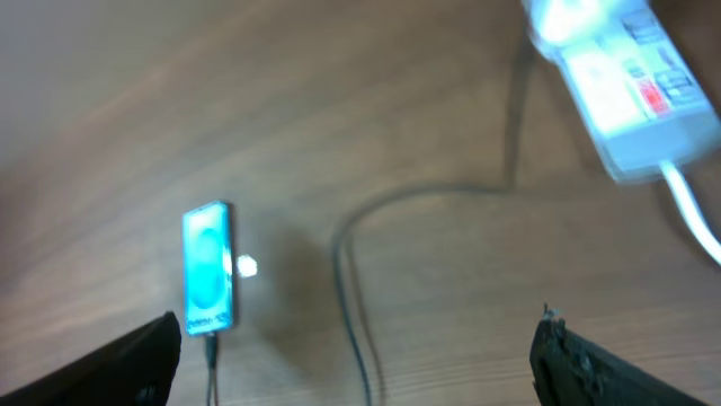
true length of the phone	5.8 in
